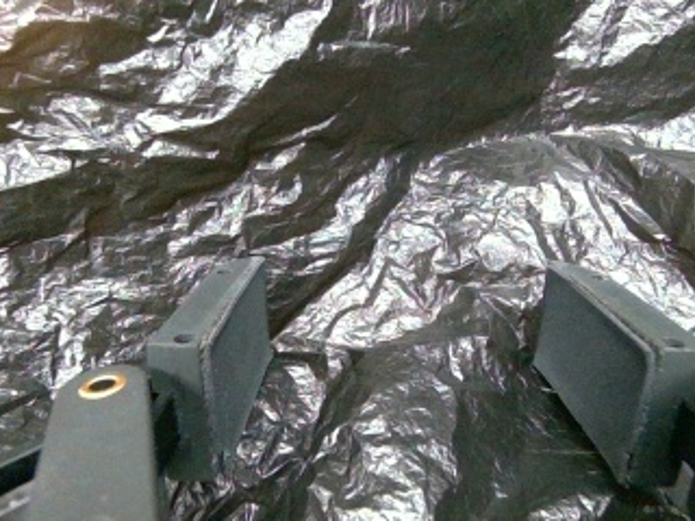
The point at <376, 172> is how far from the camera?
Around 15.1 cm.

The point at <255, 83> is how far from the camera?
Around 14.5 cm.

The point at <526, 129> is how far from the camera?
Around 14.7 cm.

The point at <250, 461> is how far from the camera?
Around 12.7 cm.

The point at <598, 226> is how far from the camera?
Around 13.5 cm.

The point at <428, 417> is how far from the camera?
Around 13.1 cm.

